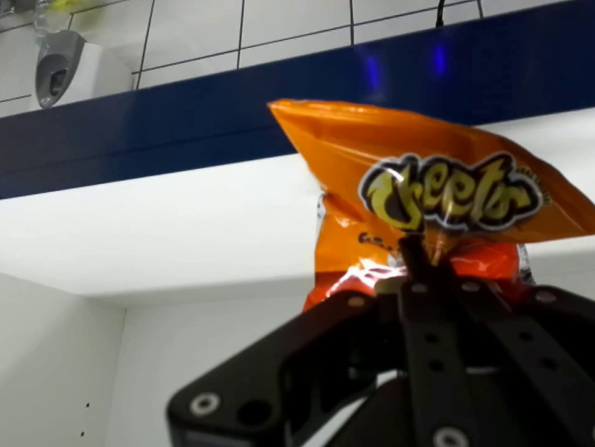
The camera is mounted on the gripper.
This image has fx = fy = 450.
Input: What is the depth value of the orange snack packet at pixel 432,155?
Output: 14 cm
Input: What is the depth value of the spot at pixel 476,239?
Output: 15 cm
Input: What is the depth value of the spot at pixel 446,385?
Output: 8 cm
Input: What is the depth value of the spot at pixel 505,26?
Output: 24 cm
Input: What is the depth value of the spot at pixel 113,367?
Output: 63 cm
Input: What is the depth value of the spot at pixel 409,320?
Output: 10 cm
